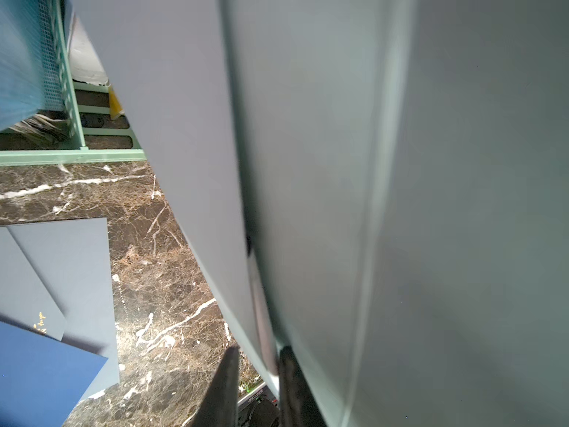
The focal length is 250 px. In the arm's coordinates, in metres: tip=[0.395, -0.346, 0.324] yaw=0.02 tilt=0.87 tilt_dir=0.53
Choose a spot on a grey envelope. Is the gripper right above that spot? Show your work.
Grey envelope: at (48, 260)
Going straight down, the gripper lands at: (82, 247)
Gap right in the image ≈ -0.033 m
Gap up in the image ≈ -0.009 m
Image right, in the arm's axes = (cos(yaw), sin(yaw)) = (cos(0.02), sin(0.02)) = (1.000, 0.020)
Image up, in the arm's axes = (-sin(yaw), cos(yaw)) = (-0.020, 1.000)
Move = gap right * image right + gap up * image up = -0.033 * (1.000, 0.020) + (-0.009) * (-0.020, 1.000) = (-0.033, -0.010) m
New position = tip + move = (0.395, -0.346) + (-0.033, -0.010) = (0.362, -0.356) m
Length of the move = sqrt((-0.033)^2 + (-0.010)^2) = 0.034 m
Lined up (within 0.02 m)? 0.034 >= 0.02, so no
